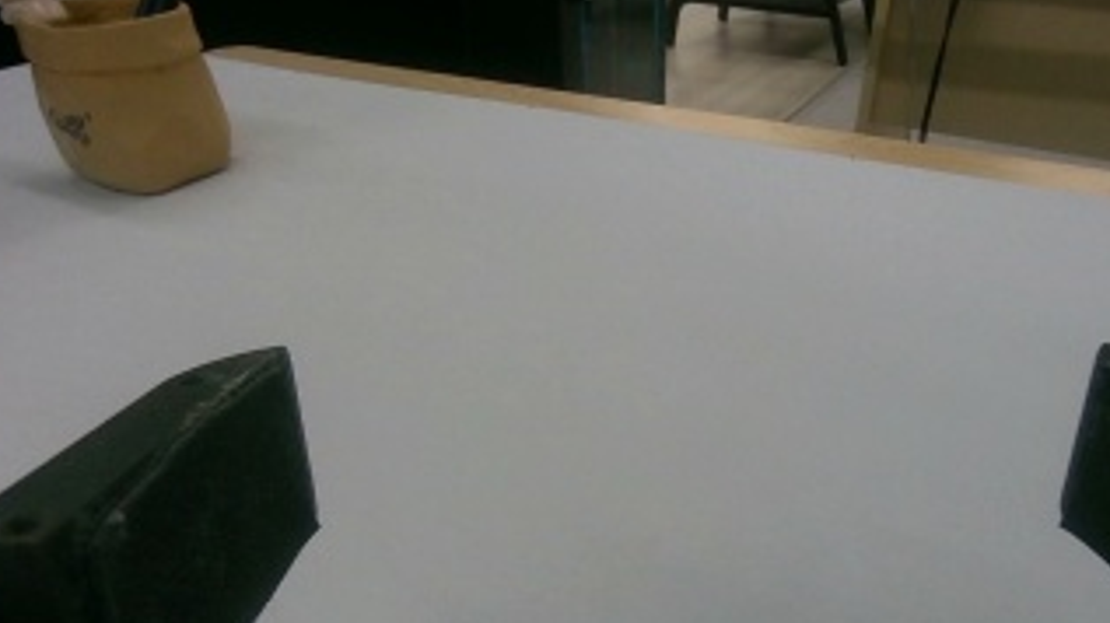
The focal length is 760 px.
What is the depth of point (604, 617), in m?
0.18
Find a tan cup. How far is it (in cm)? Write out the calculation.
Position in the image: (124, 89)
Endpoints: (47, 117), (202, 62)
Span in pixels = sqrt((202 - 47)^2 + (117 - 62)^2) = 164 px
True span: about 7.6 cm
Distance = focal length * true span / span in pixels = 760 * 7.6 / 164 = 35.2 cm
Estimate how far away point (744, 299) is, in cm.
28.9
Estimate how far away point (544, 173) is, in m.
0.39
